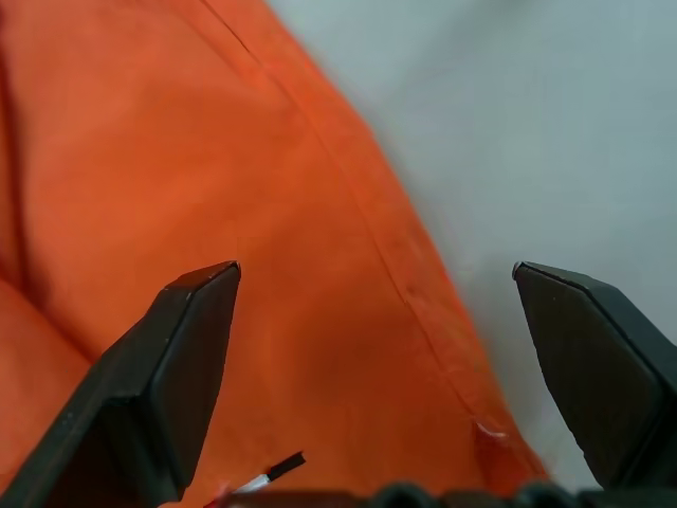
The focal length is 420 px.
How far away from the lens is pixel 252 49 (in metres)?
0.15

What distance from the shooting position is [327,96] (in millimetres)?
146

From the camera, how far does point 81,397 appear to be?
2.28 inches

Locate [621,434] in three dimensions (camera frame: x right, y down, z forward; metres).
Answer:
(0.045, 0.029, 0.066)

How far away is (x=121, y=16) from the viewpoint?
16.3 cm

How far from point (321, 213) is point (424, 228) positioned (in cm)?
3.3

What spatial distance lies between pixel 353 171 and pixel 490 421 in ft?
0.27

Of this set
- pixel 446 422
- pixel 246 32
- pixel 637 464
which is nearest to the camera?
pixel 637 464

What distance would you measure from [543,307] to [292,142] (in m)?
0.09

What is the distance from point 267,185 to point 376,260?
0.04 meters

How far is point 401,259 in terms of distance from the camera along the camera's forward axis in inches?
4.88

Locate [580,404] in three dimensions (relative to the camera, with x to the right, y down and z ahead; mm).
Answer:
(45, 28, 76)

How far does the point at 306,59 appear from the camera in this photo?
0.500 ft

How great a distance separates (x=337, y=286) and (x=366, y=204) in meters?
0.03

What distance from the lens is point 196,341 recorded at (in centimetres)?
7.3

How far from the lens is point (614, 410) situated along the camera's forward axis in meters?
0.07

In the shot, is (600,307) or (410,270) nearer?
(600,307)

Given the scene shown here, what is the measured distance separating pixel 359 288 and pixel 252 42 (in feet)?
0.34

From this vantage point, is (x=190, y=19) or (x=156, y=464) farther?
(x=190, y=19)

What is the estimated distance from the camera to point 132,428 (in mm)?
60

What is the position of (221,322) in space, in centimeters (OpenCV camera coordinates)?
(-2.5, 1.4, 8.7)

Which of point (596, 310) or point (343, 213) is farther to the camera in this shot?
point (343, 213)

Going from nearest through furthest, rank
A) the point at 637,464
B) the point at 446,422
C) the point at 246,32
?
the point at 637,464 → the point at 446,422 → the point at 246,32
